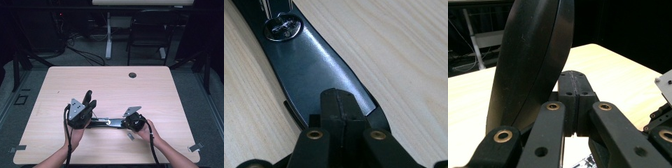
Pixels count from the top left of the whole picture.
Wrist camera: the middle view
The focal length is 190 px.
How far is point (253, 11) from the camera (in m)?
0.14
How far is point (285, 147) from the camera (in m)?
0.12
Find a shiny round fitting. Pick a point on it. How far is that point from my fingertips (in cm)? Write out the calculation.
Where the fingertips would meet: pixel (333, 104), depth ≈ 11.2 cm
Shiny round fitting: pixel (282, 28), depth ≈ 13.4 cm
Forward = object depth − fingertip depth = 13.4 − 11.2 = 2.2 cm
Right of the fingertips ≈ -3.4 cm
Down from the fingertips ≈ -5.3 cm
Straight-line distance = √(forward² + right² + down²) = √(2.2² + (-3.4)² + (-5.3)²) = 6.7 cm
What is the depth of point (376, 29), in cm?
15.7
